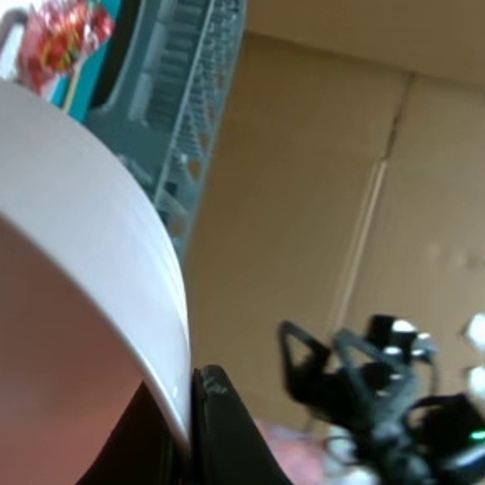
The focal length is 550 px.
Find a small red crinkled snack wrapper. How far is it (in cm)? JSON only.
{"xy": [71, 22], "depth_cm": 37.3}
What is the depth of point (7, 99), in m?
0.084
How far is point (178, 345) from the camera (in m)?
0.079
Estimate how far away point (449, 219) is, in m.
1.151
